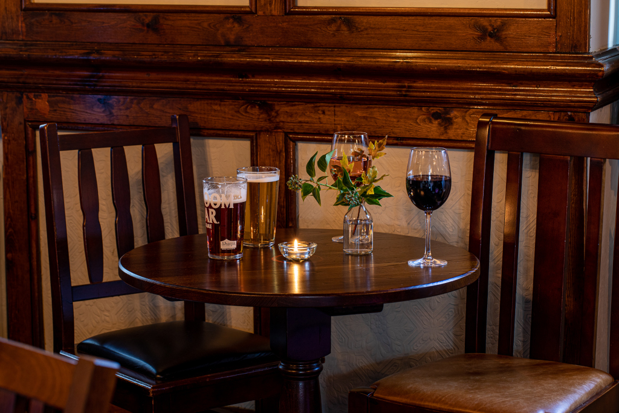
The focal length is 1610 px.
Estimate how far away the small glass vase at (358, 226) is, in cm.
298.5
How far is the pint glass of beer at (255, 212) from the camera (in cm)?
305.1
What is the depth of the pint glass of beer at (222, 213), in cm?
294.0
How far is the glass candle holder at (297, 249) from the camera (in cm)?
295.0
